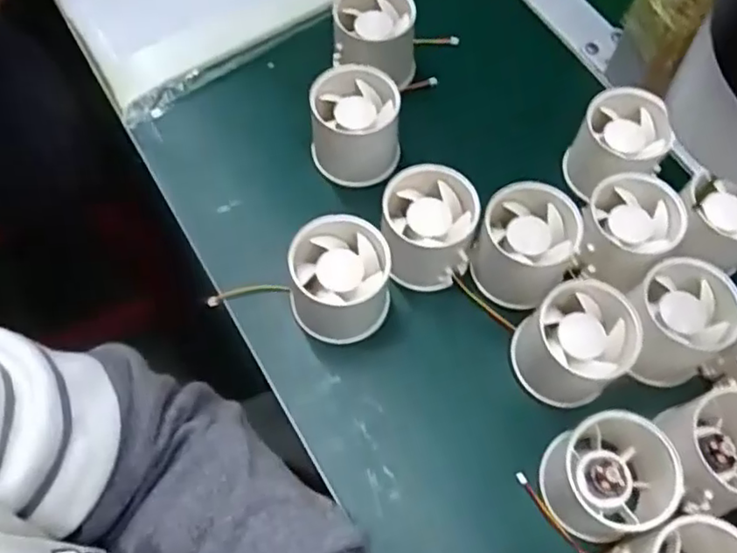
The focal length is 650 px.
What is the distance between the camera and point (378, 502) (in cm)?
33.2

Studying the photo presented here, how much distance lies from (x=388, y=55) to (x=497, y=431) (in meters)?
0.241

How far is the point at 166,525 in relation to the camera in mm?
265

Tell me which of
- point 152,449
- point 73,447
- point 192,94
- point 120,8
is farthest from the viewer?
point 120,8

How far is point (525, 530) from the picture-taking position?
32.2cm

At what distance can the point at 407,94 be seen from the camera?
1.465 feet

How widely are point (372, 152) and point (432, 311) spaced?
99 millimetres

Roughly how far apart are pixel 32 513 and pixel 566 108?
40.1 cm

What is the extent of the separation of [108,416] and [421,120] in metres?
0.289

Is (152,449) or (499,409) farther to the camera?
(499,409)

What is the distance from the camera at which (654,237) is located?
1.154 ft

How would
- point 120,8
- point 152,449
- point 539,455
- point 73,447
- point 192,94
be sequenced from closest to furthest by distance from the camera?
1. point 73,447
2. point 152,449
3. point 539,455
4. point 192,94
5. point 120,8

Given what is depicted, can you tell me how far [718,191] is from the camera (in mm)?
363

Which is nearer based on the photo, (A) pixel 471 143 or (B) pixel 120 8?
(A) pixel 471 143

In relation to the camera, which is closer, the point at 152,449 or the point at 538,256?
the point at 152,449

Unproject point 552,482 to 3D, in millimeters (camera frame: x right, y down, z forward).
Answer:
(95, 106, 331)

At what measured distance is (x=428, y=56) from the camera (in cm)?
45.2

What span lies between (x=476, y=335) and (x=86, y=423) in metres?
0.206

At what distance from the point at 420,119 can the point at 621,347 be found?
213 mm

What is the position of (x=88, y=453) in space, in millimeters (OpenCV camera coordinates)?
(-104, 66, 249)

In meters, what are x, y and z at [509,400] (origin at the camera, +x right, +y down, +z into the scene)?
(0.076, 0.067, 0.352)

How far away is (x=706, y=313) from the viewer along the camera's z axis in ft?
1.099

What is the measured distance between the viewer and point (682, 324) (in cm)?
33.0
